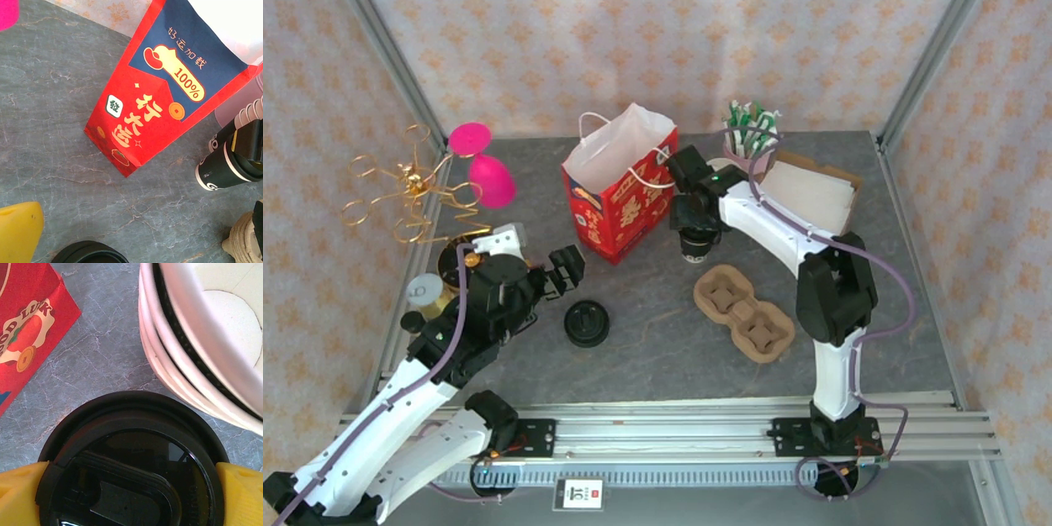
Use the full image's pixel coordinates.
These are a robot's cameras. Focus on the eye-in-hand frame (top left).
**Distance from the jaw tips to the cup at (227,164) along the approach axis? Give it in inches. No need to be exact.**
9 in.

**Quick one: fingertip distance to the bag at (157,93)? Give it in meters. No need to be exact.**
0.17 m.

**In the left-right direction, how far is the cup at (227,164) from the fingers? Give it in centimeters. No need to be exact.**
Right 13 cm.

